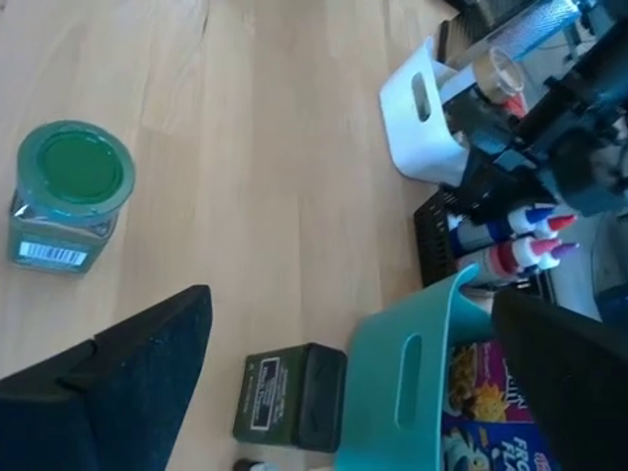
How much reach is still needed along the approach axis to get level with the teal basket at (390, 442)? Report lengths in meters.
Measured along the approach axis, the fingertips are short of the teal basket at (390, 442) by 0.106 meters.
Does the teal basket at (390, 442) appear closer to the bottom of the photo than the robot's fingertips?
Yes.
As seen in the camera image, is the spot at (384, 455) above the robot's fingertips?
No.
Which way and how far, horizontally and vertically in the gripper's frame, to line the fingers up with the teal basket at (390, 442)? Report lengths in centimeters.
To line the gripper up with the teal basket at (390, 442) in its own frame, it should move 3.5 centimeters right and 16.0 centimeters down.
